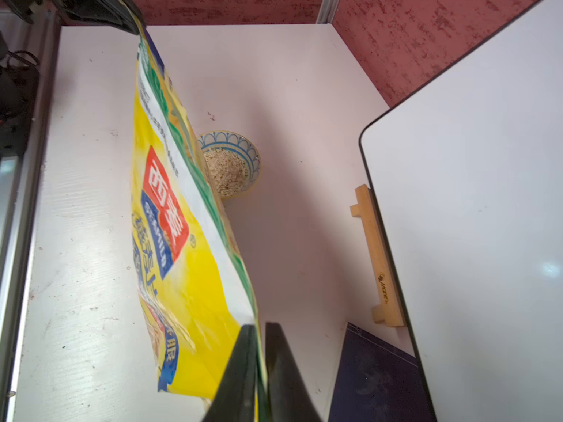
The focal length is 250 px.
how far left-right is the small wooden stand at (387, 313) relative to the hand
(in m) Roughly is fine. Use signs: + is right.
0.16
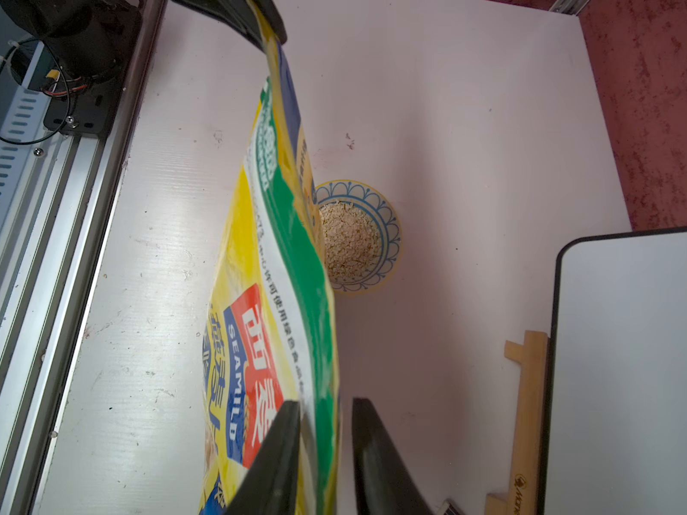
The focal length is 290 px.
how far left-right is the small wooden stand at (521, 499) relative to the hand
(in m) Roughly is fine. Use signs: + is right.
0.18
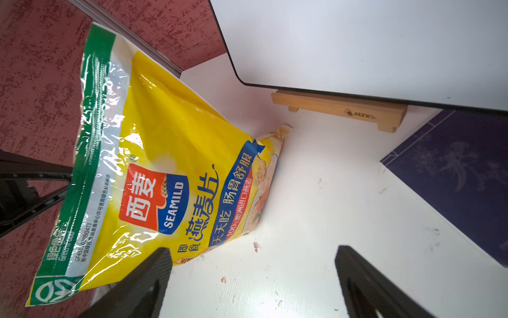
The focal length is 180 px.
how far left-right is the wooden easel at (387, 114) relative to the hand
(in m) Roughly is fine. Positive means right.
0.16
